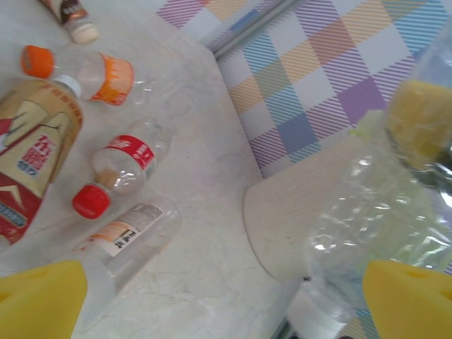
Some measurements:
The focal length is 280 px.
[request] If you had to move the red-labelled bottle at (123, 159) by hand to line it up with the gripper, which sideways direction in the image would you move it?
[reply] right
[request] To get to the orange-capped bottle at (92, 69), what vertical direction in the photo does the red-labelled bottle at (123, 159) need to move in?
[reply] up
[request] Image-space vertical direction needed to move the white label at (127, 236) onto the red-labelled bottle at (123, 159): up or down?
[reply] up
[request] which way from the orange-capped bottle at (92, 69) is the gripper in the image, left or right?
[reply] right
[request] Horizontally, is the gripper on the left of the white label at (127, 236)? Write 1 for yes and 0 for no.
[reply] 0
